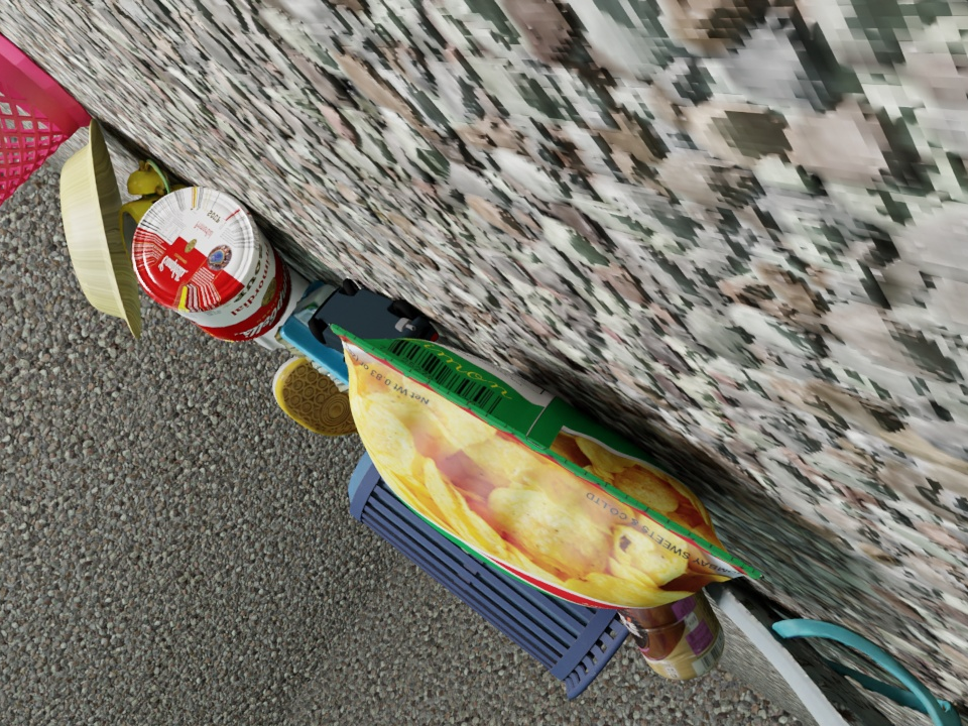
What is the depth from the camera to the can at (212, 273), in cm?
67.2
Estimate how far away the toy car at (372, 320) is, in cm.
56.7
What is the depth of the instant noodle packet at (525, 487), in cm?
48.5
